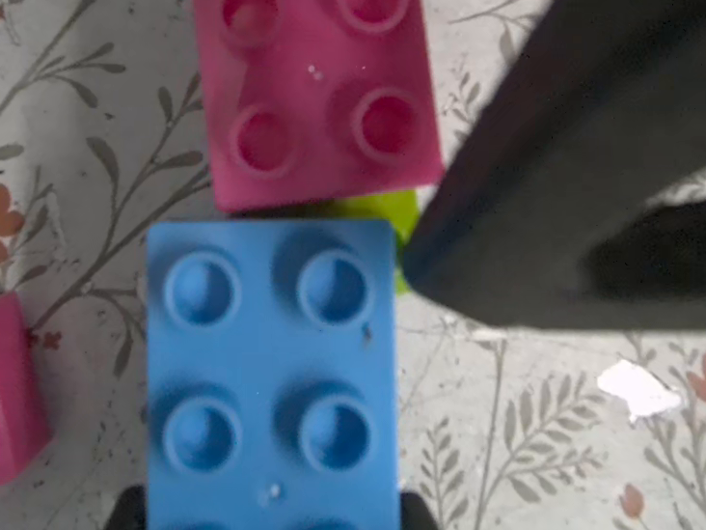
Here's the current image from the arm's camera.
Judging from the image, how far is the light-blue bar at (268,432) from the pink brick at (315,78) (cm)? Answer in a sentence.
The distance is about 4.3 cm.
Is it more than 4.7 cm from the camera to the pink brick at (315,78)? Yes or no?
yes
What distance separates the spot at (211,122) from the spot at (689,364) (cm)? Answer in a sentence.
My estimate is 12.5 cm.
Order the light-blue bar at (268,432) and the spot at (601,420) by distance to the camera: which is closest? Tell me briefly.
Going with the light-blue bar at (268,432).
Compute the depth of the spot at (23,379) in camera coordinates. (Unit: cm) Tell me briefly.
13.4 cm.
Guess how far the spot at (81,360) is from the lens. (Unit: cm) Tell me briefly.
About 14.2 cm.
